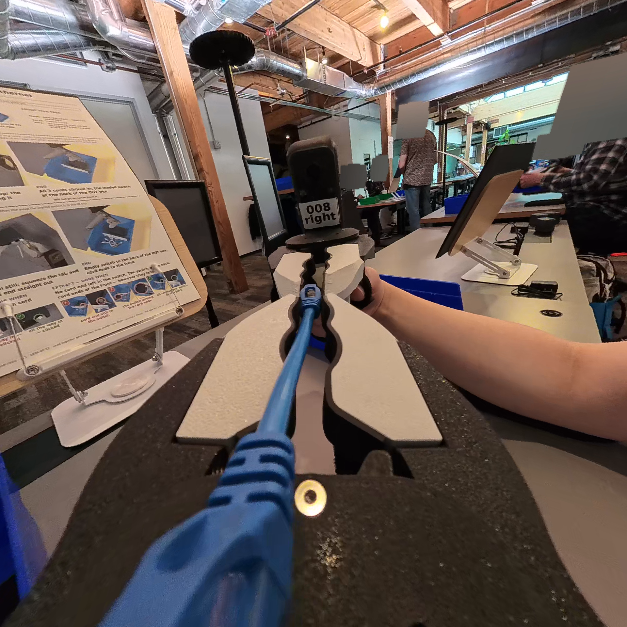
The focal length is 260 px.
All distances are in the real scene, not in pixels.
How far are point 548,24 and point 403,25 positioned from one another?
86.08 inches

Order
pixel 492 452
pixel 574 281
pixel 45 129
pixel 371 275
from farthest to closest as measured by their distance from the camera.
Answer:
pixel 574 281 → pixel 45 129 → pixel 371 275 → pixel 492 452

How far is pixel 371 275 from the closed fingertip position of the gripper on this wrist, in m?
0.15

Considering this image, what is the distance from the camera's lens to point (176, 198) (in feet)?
3.00

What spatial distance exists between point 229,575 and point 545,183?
230.8cm

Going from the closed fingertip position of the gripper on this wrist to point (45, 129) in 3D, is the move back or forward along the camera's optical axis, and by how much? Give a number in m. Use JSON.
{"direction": "forward", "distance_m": 0.273}

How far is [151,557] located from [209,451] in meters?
0.02

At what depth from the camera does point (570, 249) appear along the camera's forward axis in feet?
3.22

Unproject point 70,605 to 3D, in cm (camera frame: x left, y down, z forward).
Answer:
(3.5, 4.2, 3.7)

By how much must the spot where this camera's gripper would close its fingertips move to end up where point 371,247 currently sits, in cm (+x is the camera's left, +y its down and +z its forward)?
(-4.8, -4.6, 6.9)

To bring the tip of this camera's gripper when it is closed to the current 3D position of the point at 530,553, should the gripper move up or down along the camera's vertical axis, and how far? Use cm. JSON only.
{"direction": "down", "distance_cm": 5.0}

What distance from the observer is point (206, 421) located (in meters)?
0.07

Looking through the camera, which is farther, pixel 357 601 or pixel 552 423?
pixel 552 423

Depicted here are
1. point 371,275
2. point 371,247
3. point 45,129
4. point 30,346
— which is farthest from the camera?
point 45,129

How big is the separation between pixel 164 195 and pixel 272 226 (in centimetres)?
39.6

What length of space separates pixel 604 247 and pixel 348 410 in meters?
2.37

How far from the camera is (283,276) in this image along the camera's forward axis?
185 mm

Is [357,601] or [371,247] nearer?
[357,601]

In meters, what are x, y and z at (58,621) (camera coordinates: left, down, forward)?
(0.035, 0.042, 0.036)

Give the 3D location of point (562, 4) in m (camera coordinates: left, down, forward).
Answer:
(-3.531, -4.378, 3.726)

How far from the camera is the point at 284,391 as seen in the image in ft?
0.24

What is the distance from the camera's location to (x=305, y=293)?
0.14m

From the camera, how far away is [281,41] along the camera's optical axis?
4160mm

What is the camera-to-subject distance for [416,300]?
0.33 m

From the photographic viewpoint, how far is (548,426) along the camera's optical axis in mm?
306
